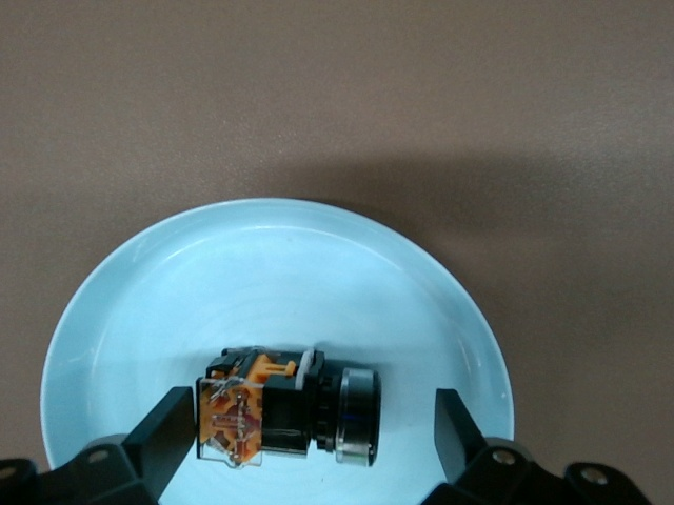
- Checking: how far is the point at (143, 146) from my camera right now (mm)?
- roughly 161 millimeters
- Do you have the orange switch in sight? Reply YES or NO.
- YES
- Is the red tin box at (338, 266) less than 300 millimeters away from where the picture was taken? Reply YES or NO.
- no red tin box in view
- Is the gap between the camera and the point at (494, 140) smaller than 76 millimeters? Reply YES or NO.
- NO
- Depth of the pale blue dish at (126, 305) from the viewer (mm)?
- roughly 161 millimeters
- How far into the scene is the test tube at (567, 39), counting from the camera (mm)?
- not in view
